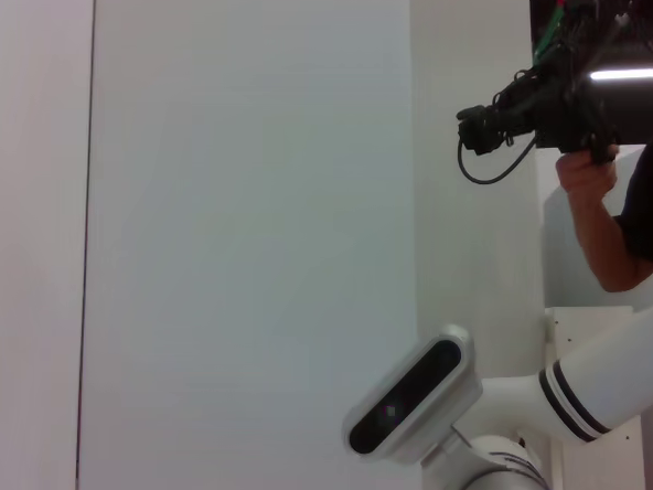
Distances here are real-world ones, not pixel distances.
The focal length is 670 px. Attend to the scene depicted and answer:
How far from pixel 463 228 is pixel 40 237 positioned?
1.253 m

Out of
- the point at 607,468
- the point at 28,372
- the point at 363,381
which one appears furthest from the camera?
the point at 607,468

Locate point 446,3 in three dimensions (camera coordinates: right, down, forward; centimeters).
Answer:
(32.7, -65.9, 185.5)

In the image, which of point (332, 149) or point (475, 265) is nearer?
point (332, 149)

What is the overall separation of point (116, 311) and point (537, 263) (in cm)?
125.3

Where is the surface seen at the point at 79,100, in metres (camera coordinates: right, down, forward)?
(-0.293, -0.171, 0.806)

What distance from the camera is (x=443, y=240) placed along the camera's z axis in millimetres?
1766

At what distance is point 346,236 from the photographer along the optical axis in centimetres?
80.7

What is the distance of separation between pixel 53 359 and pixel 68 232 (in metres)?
0.144

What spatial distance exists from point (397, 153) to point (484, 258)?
0.997 m

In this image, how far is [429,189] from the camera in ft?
5.862

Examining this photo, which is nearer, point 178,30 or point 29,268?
point 29,268

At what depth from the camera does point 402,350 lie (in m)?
0.786

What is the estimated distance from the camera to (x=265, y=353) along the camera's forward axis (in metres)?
0.784

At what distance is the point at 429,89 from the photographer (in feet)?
5.980

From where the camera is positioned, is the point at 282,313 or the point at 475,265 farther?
the point at 475,265

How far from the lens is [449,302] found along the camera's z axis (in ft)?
5.706

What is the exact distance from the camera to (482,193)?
1.787 m

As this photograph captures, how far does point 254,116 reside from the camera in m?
0.831

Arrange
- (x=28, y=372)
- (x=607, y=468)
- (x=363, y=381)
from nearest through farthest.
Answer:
1. (x=28, y=372)
2. (x=363, y=381)
3. (x=607, y=468)

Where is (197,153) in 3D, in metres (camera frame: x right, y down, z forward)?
(-0.157, -0.111, 0.823)

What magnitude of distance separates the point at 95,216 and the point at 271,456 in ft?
1.153

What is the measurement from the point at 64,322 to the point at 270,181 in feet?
0.934
